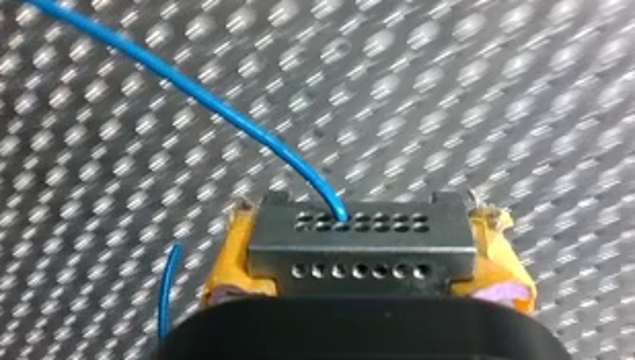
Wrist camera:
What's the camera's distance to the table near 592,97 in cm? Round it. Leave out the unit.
28
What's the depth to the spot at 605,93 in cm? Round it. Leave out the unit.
28
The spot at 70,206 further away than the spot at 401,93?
Yep
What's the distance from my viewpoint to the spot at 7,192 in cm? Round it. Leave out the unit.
35
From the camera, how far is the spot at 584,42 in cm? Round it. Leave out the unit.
27
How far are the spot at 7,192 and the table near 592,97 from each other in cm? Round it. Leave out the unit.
31
